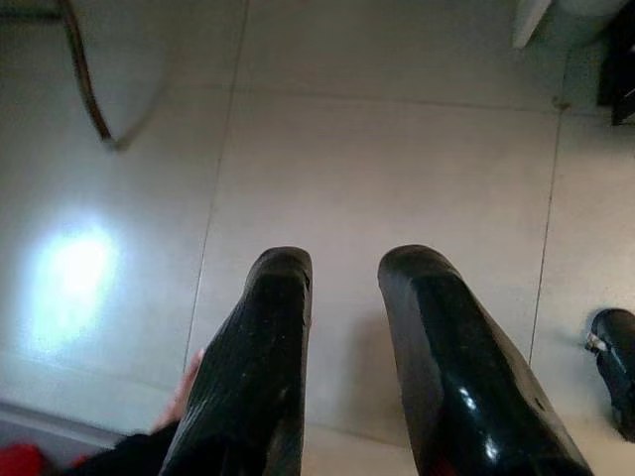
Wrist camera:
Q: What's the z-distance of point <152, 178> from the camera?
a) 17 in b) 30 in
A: b
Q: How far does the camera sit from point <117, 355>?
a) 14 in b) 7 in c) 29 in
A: c
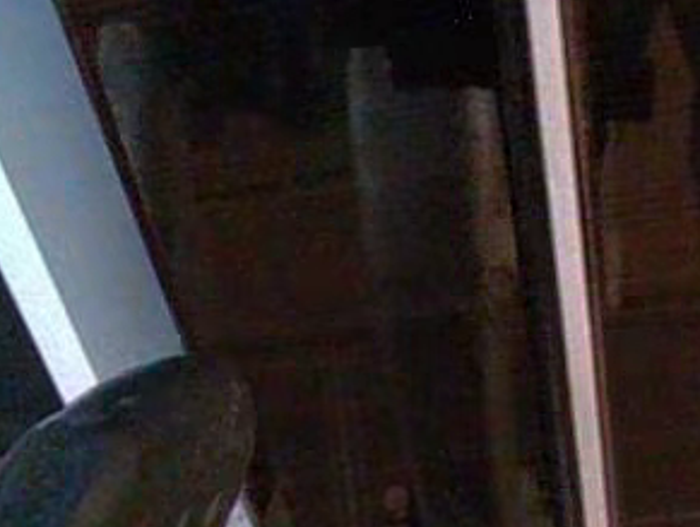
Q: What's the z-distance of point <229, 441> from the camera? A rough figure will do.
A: 4 in
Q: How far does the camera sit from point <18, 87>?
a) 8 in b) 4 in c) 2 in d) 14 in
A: d
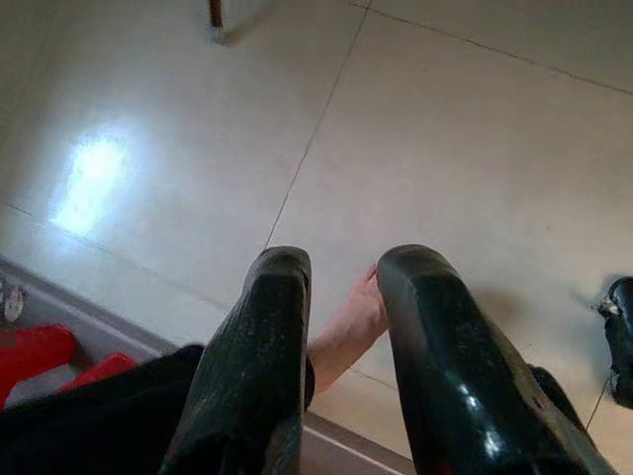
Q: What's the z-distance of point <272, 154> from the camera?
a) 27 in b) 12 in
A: a
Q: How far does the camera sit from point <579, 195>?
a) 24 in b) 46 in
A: a
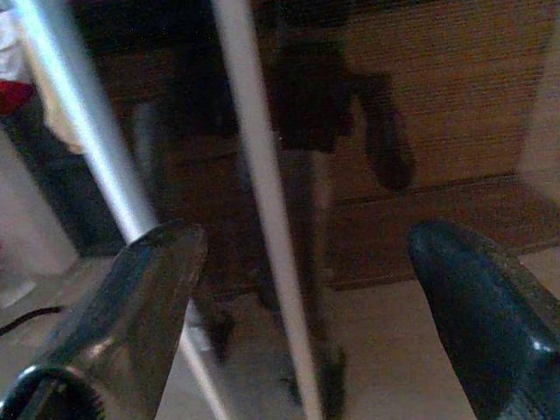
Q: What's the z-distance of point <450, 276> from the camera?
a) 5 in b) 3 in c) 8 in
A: b
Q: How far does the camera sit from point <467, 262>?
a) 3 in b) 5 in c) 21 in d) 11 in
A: a
